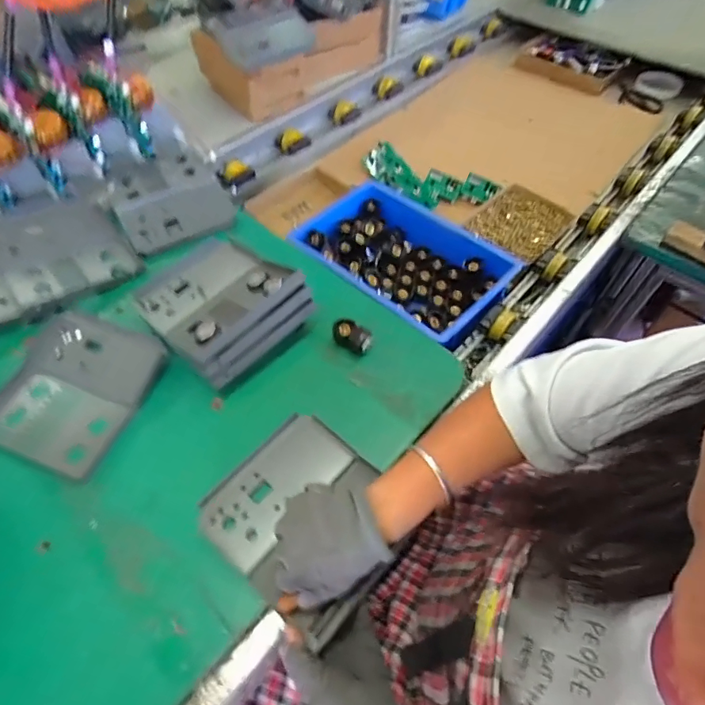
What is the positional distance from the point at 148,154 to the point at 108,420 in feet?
1.563

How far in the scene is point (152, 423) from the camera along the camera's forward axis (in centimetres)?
51.1

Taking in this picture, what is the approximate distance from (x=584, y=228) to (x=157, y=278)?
2.232 ft

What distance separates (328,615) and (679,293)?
71.8cm

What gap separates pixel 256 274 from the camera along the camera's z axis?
551mm

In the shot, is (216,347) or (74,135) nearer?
(216,347)

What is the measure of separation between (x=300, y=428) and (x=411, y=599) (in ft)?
0.783

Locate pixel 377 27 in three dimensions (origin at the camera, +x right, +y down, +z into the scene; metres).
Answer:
(0.051, -0.663, 0.925)

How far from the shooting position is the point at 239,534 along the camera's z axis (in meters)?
0.436

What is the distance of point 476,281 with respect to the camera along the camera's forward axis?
699 mm

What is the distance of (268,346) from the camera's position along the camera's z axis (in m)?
0.535

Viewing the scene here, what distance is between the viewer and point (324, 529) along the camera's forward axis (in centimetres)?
35.7

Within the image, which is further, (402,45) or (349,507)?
(402,45)

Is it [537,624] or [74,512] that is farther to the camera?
[74,512]

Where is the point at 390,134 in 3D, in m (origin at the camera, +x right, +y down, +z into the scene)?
(0.109, -0.634, 1.318)

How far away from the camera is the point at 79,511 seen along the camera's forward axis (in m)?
0.454

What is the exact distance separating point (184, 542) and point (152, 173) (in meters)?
0.572

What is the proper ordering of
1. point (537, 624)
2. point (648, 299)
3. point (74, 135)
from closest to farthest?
point (537, 624)
point (74, 135)
point (648, 299)

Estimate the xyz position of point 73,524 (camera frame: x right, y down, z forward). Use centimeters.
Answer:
(-27.5, 17.0, 44.7)

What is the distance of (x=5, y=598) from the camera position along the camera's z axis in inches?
16.45

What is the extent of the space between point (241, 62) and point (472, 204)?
0.472 metres

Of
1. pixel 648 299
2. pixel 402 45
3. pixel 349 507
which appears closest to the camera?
pixel 349 507

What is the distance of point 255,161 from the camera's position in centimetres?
88.1
